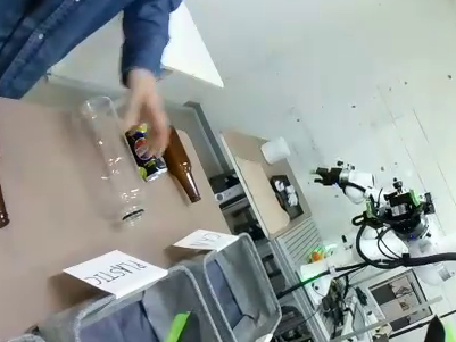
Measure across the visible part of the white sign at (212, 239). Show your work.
True size: about 10.5 cm
Endpoints: (182, 238), (233, 241)
Size in pixels = sqrt((233 - 182)^2 + (241 - 238)^2) = 51 px
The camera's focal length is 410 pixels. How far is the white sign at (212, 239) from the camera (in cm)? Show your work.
Depth = focal length * true size / size in pixels = 410 * 10.5 / 51 = 84.4 cm
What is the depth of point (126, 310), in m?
0.609
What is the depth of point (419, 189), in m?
3.207
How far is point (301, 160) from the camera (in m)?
3.426
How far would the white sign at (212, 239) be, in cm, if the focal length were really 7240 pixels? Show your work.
Depth = focal length * true size / size in pixels = 7240 * 10.5 / 51 = 1490.6 cm
